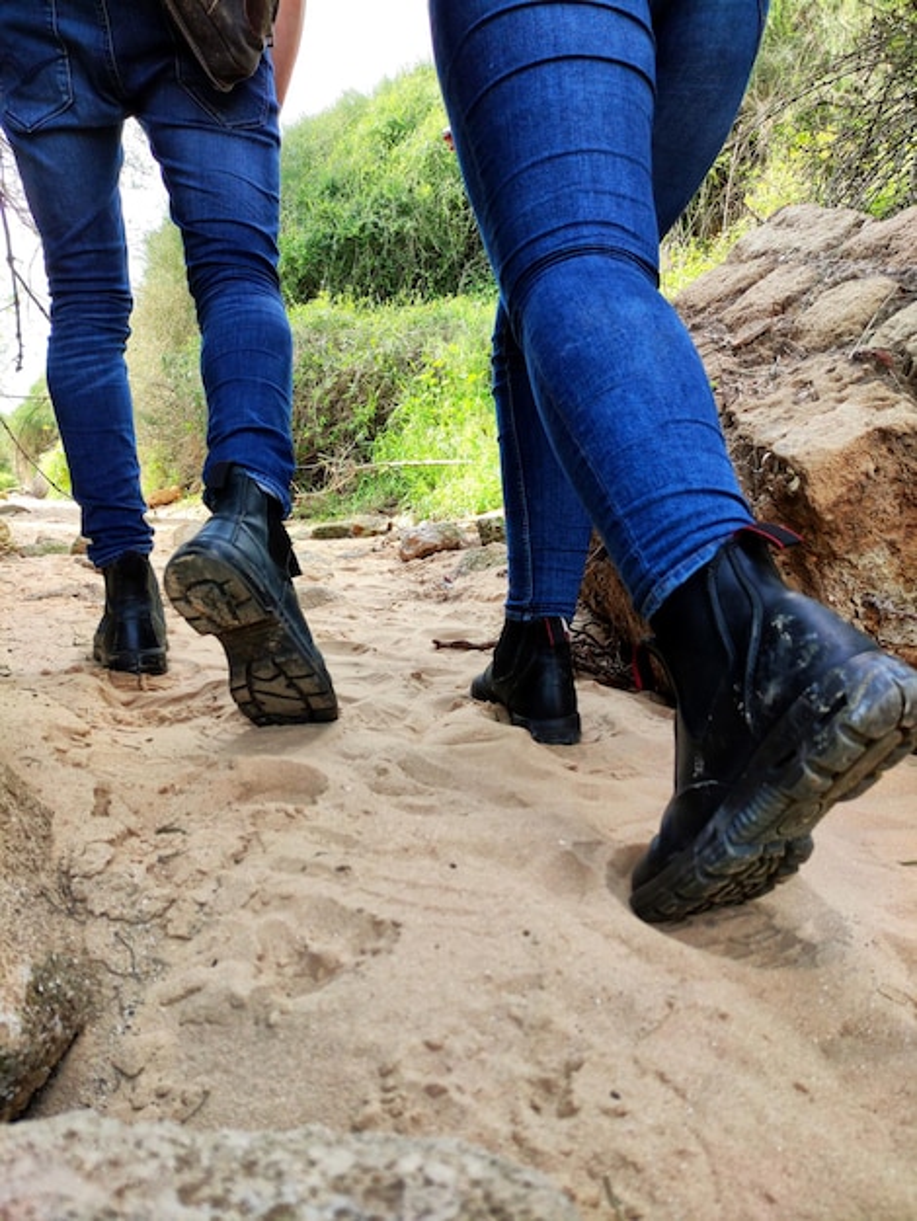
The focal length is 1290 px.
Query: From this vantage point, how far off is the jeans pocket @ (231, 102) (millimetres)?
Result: 1501 millimetres.
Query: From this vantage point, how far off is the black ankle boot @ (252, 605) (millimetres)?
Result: 1403 millimetres.
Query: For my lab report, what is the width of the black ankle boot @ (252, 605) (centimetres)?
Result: 12.0 centimetres.
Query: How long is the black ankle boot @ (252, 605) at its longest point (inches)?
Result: 10.8 inches.
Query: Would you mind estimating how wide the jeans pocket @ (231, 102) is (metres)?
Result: 0.115 metres.
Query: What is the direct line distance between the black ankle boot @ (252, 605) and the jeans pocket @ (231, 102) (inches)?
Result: 23.5 inches.
